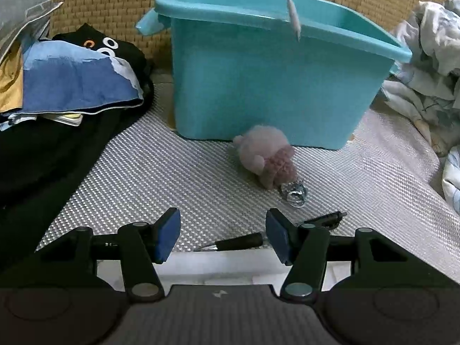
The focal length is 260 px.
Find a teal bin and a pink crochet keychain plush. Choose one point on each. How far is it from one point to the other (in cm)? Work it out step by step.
Teal bin: at (242, 69), depth ≈ 22.8 cm
Pink crochet keychain plush: at (265, 153), depth ≈ 23.3 cm
Offset across the image ≈ 7.8 cm
Depth offset = 23.3 - 22.8 = 0.5 cm
Total distance = √(offset across the image² + depth offset²) = √(7.8² + 0.5²) = 7.8 cm
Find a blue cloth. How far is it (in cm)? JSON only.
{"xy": [64, 76], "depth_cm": 25.5}
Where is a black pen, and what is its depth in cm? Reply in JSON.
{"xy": [242, 243], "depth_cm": 19.3}
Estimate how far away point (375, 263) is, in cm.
6.5
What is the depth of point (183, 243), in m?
0.197
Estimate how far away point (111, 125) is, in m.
0.272
